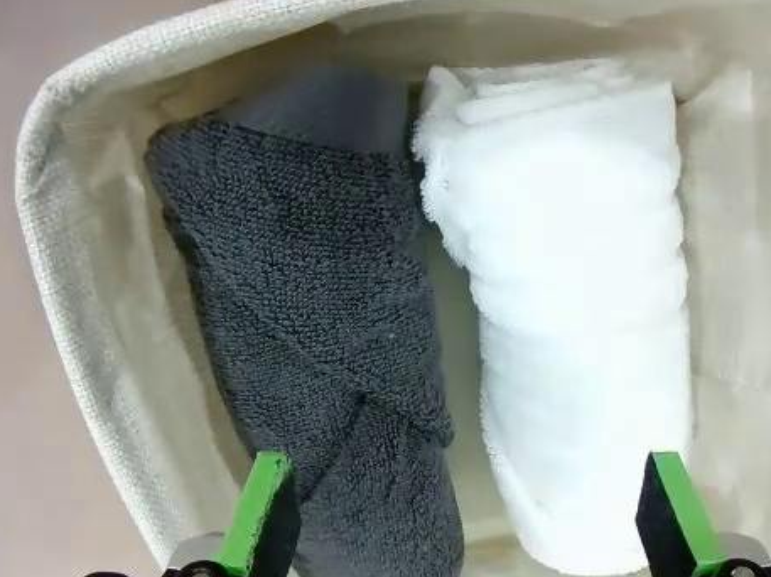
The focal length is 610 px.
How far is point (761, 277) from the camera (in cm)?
21.3
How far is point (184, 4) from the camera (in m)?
0.197
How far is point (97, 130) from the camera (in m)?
0.126
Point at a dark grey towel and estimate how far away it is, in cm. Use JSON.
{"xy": [285, 188], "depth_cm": 15.2}
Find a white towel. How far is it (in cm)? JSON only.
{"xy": [552, 162], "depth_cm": 16.4}
